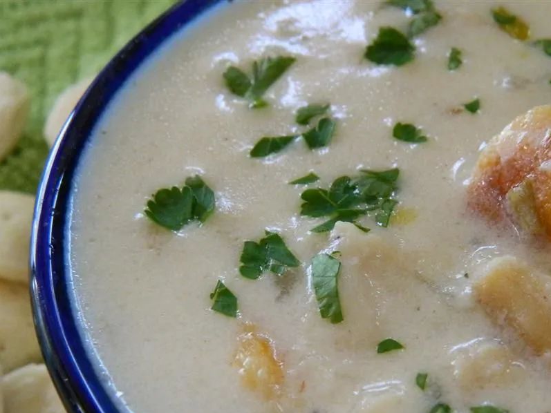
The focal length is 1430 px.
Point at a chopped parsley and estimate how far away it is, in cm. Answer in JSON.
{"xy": [352, 199], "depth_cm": 17.4}
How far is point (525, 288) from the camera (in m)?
0.161
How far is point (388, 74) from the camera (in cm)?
19.3
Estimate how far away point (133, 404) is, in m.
0.157
